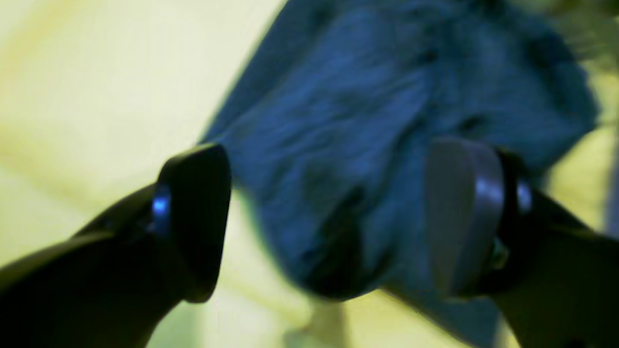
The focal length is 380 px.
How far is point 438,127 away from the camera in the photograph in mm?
237

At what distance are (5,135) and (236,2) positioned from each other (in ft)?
0.41

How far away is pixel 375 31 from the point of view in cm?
23.9

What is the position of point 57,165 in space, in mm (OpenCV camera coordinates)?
(-105, -4, 164)

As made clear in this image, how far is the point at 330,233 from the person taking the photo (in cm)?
19.2

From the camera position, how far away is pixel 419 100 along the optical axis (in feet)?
0.76

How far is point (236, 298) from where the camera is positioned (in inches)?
6.80

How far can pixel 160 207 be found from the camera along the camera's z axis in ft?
0.26

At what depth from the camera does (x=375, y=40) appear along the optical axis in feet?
0.78

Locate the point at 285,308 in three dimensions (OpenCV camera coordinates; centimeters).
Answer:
(-1.1, 6.5, 18.0)

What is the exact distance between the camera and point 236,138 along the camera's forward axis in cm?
19.1

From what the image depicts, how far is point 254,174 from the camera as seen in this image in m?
0.19

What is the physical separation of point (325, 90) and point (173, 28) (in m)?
0.08

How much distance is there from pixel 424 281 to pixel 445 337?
35 millimetres

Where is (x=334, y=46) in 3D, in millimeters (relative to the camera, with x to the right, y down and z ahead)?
(15, -76, 227)

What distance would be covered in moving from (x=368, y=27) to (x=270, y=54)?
0.07 metres

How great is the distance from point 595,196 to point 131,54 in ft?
1.13

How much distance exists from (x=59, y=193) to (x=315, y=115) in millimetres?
122
